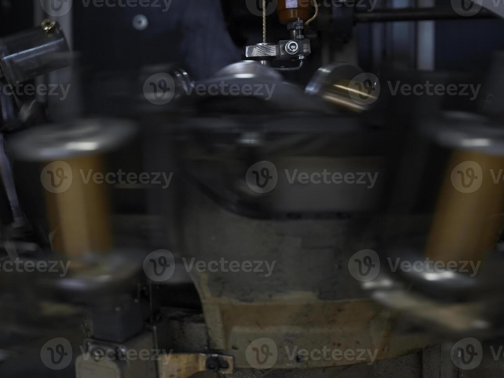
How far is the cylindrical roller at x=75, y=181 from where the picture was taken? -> 19.4 in.
